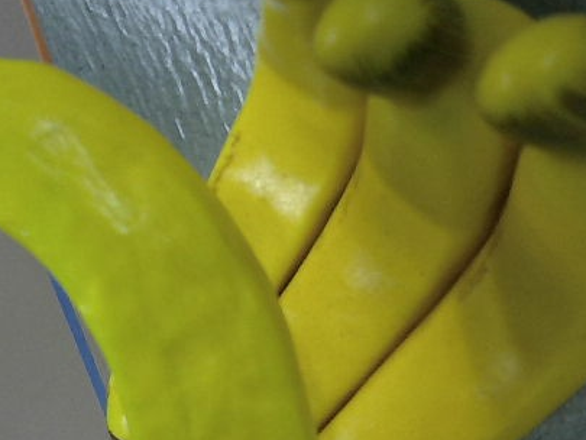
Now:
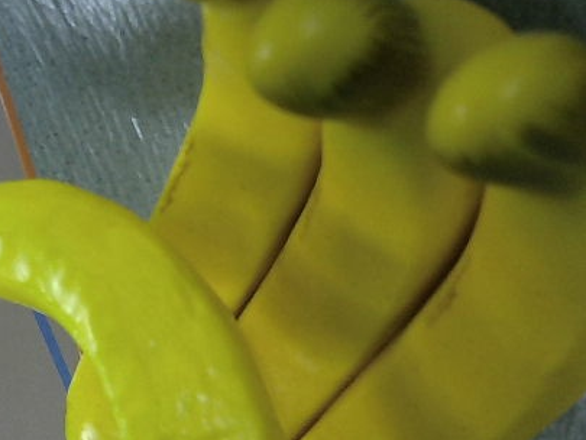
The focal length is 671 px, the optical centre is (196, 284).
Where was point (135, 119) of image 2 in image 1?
[178, 120]
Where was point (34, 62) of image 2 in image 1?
[85, 67]
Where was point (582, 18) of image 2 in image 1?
out of view
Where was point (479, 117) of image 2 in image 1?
[521, 85]
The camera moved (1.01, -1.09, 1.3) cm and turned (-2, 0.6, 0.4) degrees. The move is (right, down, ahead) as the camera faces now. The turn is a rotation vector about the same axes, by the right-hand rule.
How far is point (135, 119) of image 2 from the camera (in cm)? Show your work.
Same point in image 1: (178, 120)
Lens distortion: small
Without the rotation = (178, 120) rotated by (2, -0.6, -0.4) degrees = (170, 95)
Shift in x = 170 - 135 = 35 px
Pixels from centre = 170 - 196 = -26 px
Depth = (focal length * move right - pixels from centre * move ahead) / shift = (671 * 1.01 - (-26) * 1.3) / 35 = (677.71 - (-33.8)) / 35 = 711.51 / 35 = 20.3 cm
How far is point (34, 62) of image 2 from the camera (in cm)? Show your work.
Same point in image 1: (85, 67)
Lens distortion: small
Without the rotation = (85, 67) rotated by (2, -0.6, -0.4) degrees = (75, 41)
Shift in x = 75 - 34 = 41 px
Pixels from centre = 75 - 196 = -121 px
Depth = (focal length * move right - pixels from centre * move ahead) / shift = (671 * 1.01 - (-121) * 1.3) / 41 = (677.71 - (-157.3)) / 41 = 835.01 / 41 = 20.4 cm
